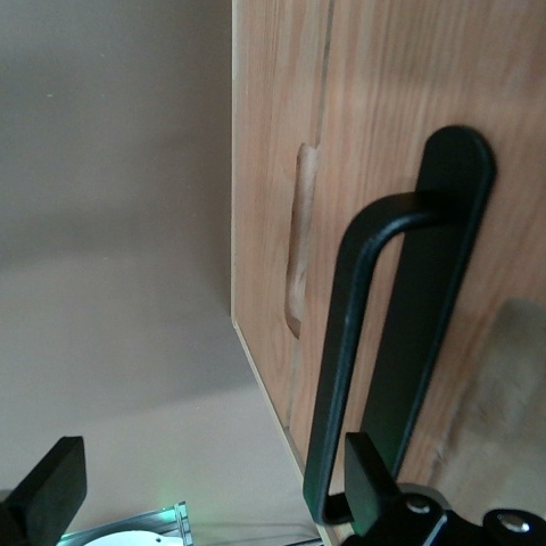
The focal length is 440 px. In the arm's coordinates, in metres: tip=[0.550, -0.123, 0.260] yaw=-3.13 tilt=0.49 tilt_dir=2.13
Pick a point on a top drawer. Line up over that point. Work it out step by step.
Top drawer: pixel (469, 91)
Spot straight below the gripper: (144, 181)
Error right in the picture ~ 0.081 m
Error up in the picture ~ 0.109 m
Picture right, in the arm's axes = (cos(yaw), sin(yaw)) = (cos(-3.13), sin(-3.13)) = (-1.000, -0.012)
Picture up, in the arm's axes = (-sin(yaw), cos(yaw)) = (0.012, -1.000)
Move = error right * picture right + error up * picture up = 0.081 * (-1.000, -0.012) + 0.109 * (0.012, -1.000) = (-0.080, -0.110) m
Target = tip + move = (0.550, -0.123) + (-0.080, -0.110) = (0.470, -0.233) m
Distance to move = sqrt((-0.080)**2 + (-0.110)**2) = 0.136 m
Already lined up (within 0.02 m)? 0.136 >= 0.02, so no
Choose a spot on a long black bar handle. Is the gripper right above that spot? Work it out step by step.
Long black bar handle: pixel (411, 330)
Spot straight below the gripper: (144, 181)
Error right in the picture ~ 0.074 m
Error up in the picture ~ 0.030 m, ignoring height (the point only appears below the landing spot because of the viewpoint)
Picture right, in the arm's axes = (cos(yaw), sin(yaw)) = (cos(-3.13), sin(-3.13)) = (-1.000, -0.012)
Picture up, in the arm's axes = (-sin(yaw), cos(yaw)) = (0.012, -1.000)
Move = error right * picture right + error up * picture up = 0.074 * (-1.000, -0.012) + 0.030 * (0.012, -1.000) = (-0.074, -0.031) m
Target = tip + move = (0.550, -0.123) + (-0.074, -0.031) = (0.476, -0.154) m
Distance to move = sqrt((-0.074)**2 + (-0.031)**2) = 0.080 m
Lined up (within 0.02 m)? 0.080 >= 0.02, so no
